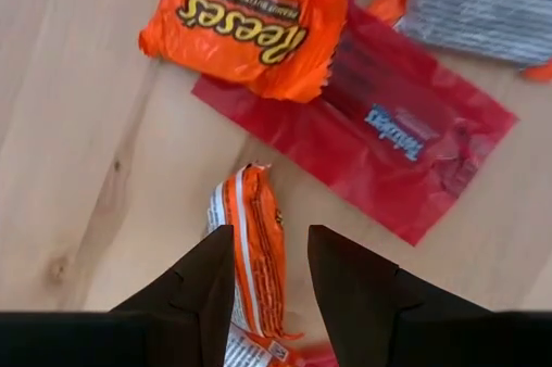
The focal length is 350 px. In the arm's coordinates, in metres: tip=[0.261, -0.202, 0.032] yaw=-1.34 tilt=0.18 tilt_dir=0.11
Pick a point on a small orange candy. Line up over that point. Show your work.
Small orange candy: at (251, 216)
Going straight down, the gripper lands at: (263, 219)
Offset right in the image ≈ -0.005 m
Offset up in the image ≈ 0.001 m
Image right, in the arm's axes = (cos(yaw), sin(yaw)) = (cos(-1.34), sin(-1.34)) = (0.229, -0.973)
Image up, in the arm's axes = (-sin(yaw), cos(yaw)) = (0.973, 0.229)
Move = offset right × image right + offset up × image up = -0.005 × (0.229, -0.973) + 0.001 × (0.973, 0.229) = (0.000, 0.005) m
Goal = tip + move = (0.261, -0.202) + (0.000, 0.005) = (0.261, -0.197) m
Distance to move = √(0.000² + 0.005²) = 0.005 m
Already lined up (within 0.02 m)? 0.005 < 0.02, so yes
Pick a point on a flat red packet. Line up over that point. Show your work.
Flat red packet: at (388, 134)
Going straight down, the gripper lands at: (263, 219)
Offset right in the image ≈ 0.048 m
Offset up in the image ≈ 0.032 m
Image right, in the arm's axes = (cos(yaw), sin(yaw)) = (cos(-1.34), sin(-1.34)) = (0.229, -0.973)
Image up, in the arm's axes = (-sin(yaw), cos(yaw)) = (0.973, 0.229)
Move = offset right × image right + offset up × image up = 0.048 × (0.229, -0.973) + 0.032 × (0.973, 0.229) = (0.042, -0.039) m
Goal = tip + move = (0.261, -0.202) + (0.042, -0.039) = (0.303, -0.241) m
Distance to move = √(0.042² + (-0.039)²) = 0.057 m
Already lined up (within 0.02 m)? 0.057 ≥ 0.02, so no
